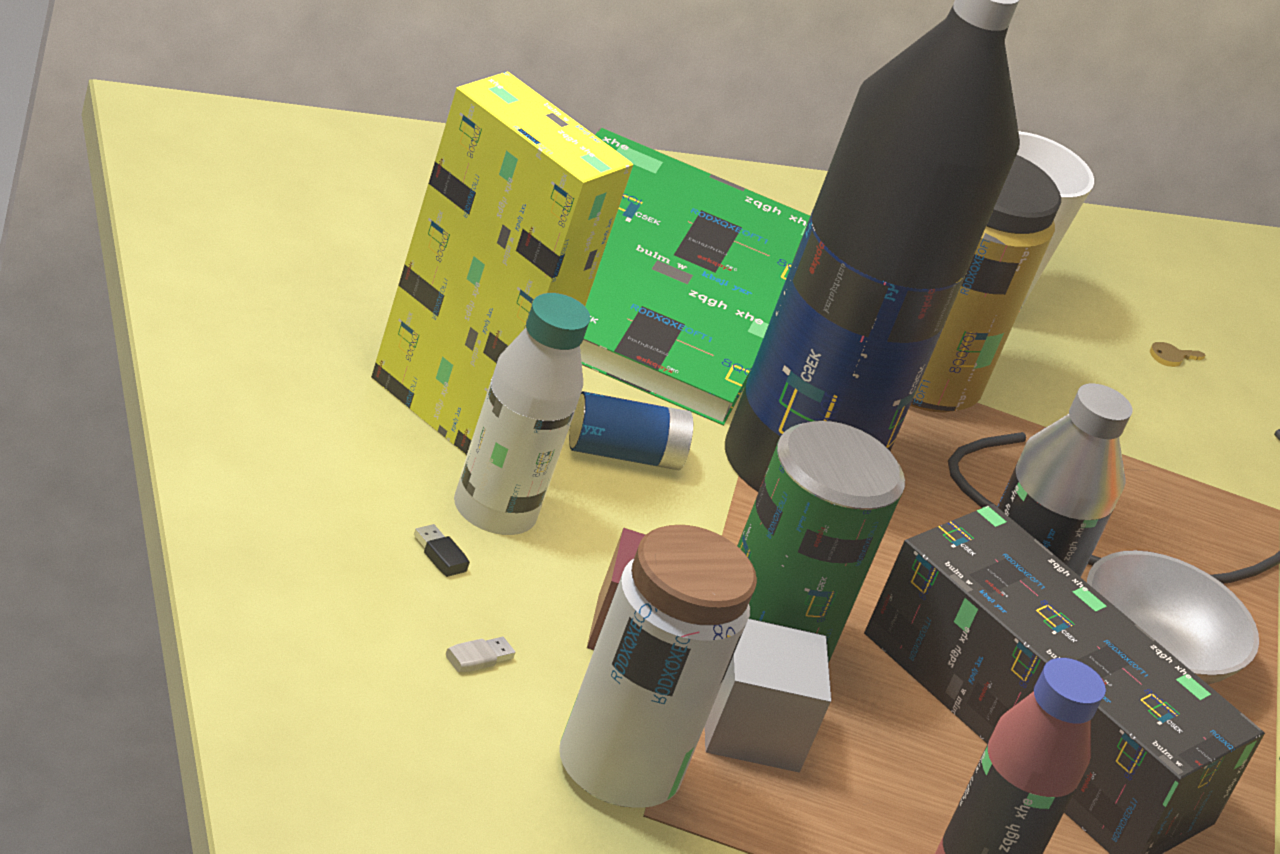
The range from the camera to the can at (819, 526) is 1.49 metres.
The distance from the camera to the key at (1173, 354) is 1.92 metres.
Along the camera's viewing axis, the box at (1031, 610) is 1.55 metres out.
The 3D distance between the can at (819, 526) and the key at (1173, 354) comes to 0.50 metres.
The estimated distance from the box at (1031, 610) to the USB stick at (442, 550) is 0.30 metres.
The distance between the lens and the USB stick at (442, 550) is 1.55 metres.
